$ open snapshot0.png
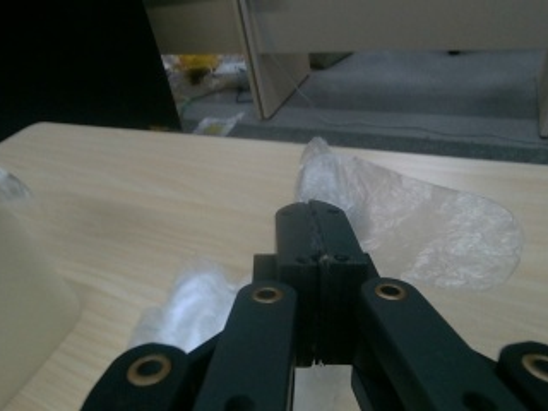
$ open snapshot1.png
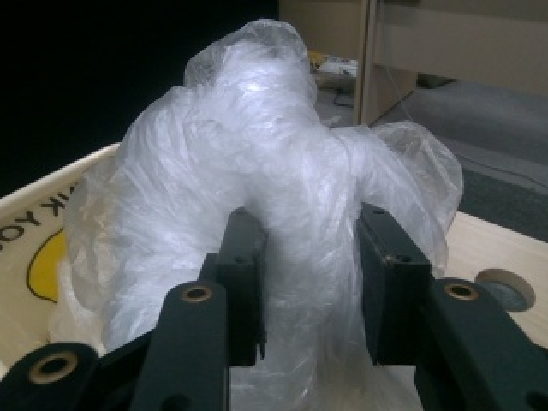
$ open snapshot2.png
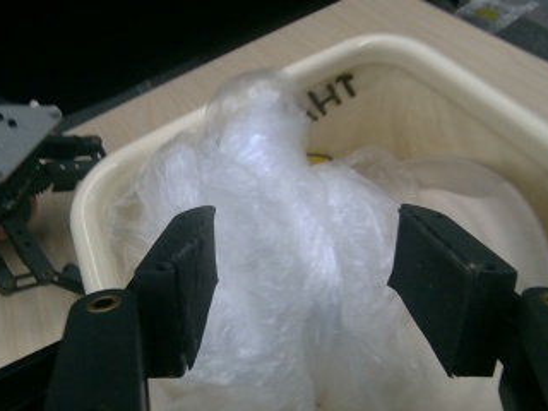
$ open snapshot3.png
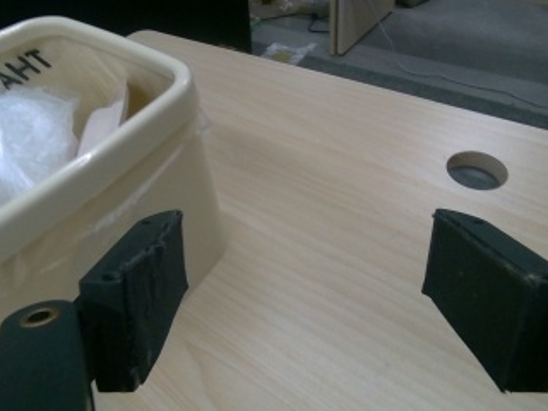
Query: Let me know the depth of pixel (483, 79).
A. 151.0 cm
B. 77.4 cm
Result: A
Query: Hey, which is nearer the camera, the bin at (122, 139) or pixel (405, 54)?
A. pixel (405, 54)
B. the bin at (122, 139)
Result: B
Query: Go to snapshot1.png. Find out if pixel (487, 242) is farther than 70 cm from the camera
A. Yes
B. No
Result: B
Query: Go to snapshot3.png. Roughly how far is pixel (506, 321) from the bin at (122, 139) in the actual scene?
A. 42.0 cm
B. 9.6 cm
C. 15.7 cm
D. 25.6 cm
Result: C
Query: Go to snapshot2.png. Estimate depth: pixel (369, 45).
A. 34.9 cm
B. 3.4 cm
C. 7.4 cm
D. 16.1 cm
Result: D
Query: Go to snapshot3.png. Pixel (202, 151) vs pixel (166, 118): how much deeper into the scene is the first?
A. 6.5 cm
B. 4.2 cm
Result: B
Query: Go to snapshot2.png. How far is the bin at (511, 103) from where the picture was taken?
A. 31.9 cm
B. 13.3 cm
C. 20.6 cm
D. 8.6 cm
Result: B
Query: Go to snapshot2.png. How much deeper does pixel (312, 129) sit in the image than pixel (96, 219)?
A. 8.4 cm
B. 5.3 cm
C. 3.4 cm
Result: B
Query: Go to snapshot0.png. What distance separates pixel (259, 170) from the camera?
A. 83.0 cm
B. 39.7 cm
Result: B
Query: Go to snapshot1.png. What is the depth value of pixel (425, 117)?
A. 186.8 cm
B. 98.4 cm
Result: A
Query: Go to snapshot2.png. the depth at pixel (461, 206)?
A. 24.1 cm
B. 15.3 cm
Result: B
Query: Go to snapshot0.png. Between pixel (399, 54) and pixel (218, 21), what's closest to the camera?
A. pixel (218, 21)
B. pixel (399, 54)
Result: A
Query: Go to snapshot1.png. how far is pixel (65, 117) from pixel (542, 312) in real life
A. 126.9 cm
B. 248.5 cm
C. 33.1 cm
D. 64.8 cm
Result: A
